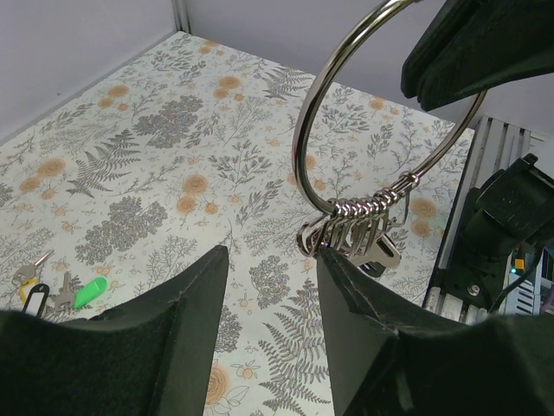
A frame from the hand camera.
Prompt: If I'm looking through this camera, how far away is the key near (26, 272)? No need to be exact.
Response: 428 mm or so.

